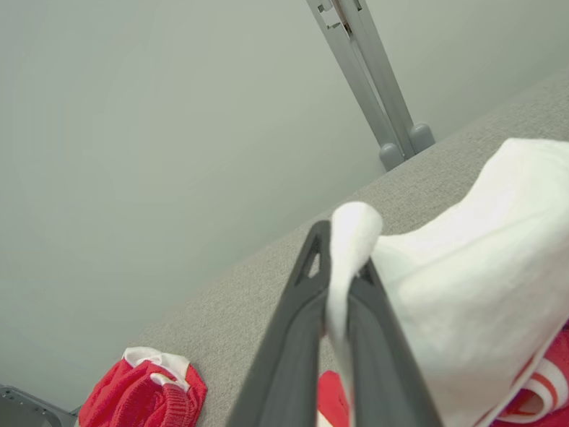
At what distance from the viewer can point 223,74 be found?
1.849 feet

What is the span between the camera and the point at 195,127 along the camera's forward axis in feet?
1.973

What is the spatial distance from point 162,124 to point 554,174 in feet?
1.908

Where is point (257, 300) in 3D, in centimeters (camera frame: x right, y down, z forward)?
(-2.4, 8.0, 32.8)

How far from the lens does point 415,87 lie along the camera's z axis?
60.2cm

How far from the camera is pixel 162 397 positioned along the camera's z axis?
0.889ft

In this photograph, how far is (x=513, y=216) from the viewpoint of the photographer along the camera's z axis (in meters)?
0.102

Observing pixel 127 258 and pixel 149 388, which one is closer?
pixel 149 388

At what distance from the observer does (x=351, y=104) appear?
1.995 feet

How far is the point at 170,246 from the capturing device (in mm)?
713

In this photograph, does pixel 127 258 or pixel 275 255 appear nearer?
pixel 275 255

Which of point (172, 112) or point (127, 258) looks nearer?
point (172, 112)

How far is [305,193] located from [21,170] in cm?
47.7

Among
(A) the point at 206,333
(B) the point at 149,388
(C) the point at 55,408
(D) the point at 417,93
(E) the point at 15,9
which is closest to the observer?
(B) the point at 149,388

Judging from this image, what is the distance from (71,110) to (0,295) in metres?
0.422

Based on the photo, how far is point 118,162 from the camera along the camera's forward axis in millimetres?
619

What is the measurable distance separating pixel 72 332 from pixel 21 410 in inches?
9.95

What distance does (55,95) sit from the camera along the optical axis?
557 millimetres

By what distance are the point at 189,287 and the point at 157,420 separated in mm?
525

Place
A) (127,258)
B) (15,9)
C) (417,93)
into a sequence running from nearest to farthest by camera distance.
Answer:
1. (15,9)
2. (417,93)
3. (127,258)

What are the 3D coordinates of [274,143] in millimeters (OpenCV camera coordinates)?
(-16, -125, 630)

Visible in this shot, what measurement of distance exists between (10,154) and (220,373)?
539mm

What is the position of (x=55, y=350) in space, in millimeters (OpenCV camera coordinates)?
(-506, 302, 817)
